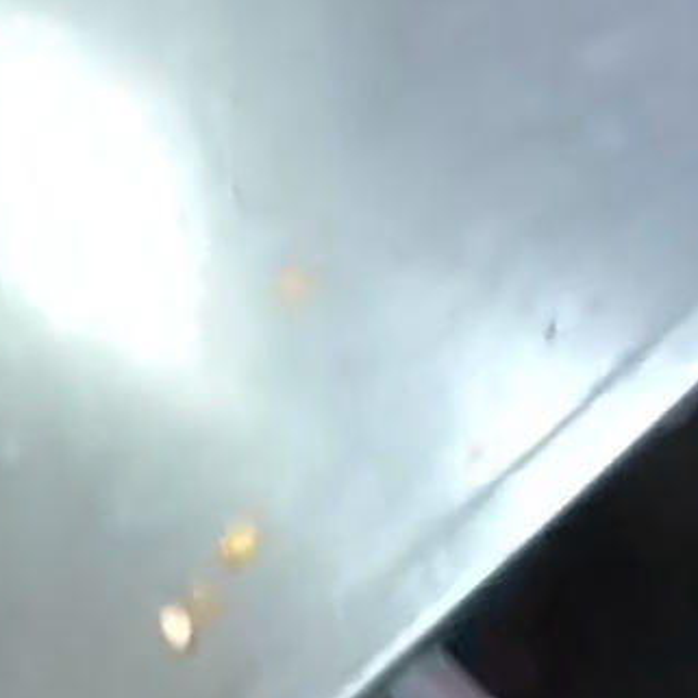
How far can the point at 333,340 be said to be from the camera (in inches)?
23.25

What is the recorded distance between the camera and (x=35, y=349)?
586 millimetres

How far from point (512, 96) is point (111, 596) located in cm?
30.1

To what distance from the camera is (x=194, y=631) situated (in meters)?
0.496

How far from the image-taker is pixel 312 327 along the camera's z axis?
1.960 ft

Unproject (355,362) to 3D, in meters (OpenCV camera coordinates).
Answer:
(0.002, 0.005, 0.580)

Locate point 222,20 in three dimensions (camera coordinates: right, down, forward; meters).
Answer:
(-0.059, -0.152, 0.708)

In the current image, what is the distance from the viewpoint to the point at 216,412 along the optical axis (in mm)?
562

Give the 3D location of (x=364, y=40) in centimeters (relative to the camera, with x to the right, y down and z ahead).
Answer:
(0.7, -14.1, 69.9)

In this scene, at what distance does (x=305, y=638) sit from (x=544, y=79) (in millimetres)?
309

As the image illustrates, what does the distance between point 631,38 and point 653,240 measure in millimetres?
135

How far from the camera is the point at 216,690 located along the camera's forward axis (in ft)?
1.581

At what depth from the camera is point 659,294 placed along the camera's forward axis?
0.570 m

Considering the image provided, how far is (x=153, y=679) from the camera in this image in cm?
48.9

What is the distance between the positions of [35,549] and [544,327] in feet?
0.671

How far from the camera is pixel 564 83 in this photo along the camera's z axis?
0.685 metres
